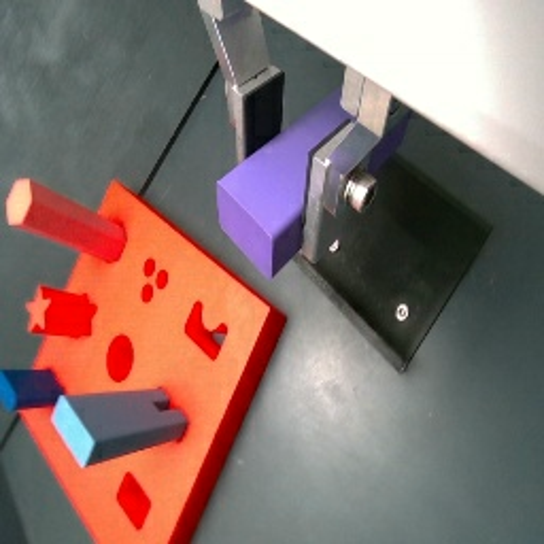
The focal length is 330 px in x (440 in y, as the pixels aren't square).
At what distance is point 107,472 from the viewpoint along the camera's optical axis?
12.63 inches

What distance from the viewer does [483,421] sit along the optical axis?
25.6 centimetres

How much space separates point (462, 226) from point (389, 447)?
147 millimetres

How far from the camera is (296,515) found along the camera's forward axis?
0.977 ft

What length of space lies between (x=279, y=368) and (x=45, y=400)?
24.2 centimetres

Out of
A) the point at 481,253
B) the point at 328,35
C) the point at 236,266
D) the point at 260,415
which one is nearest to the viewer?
the point at 328,35

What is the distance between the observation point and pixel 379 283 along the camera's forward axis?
0.295 meters

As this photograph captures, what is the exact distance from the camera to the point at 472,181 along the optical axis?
28.5 centimetres

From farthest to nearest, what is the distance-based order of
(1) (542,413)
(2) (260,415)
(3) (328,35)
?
(2) (260,415), (1) (542,413), (3) (328,35)

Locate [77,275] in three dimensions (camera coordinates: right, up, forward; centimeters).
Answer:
(-21.5, -0.1, 37.9)

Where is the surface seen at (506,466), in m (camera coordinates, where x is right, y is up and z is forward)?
(0.181, -0.108, 0.247)

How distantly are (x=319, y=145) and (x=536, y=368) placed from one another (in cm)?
24.0

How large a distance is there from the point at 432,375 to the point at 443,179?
0.129m

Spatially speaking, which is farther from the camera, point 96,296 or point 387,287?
point 96,296

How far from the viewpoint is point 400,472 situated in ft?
0.894

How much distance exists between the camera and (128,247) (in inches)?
13.98

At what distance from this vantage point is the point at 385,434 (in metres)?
0.281

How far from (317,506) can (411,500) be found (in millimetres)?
78

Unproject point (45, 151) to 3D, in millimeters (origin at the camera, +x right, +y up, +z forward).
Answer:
(-253, 106, 380)

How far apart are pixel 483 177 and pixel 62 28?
1.421 ft

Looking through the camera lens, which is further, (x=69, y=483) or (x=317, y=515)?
(x=69, y=483)

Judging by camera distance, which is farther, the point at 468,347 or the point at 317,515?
the point at 317,515

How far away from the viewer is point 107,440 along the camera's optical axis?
21.7 cm
